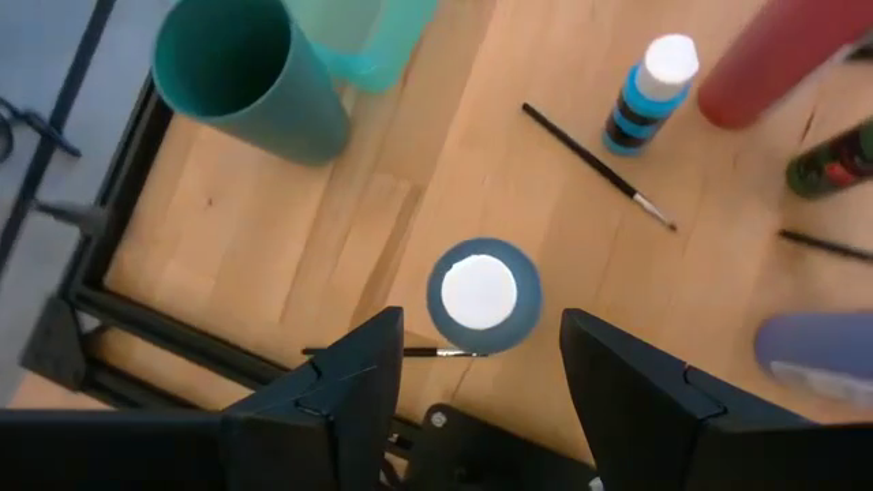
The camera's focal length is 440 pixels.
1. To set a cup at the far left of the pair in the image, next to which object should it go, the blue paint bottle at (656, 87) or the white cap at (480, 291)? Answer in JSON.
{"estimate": "the white cap"}
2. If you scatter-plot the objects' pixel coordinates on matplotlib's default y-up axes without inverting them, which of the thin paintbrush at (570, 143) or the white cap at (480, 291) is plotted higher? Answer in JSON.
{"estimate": "the white cap"}
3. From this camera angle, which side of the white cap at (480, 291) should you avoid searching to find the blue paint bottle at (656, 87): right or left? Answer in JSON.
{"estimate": "left"}
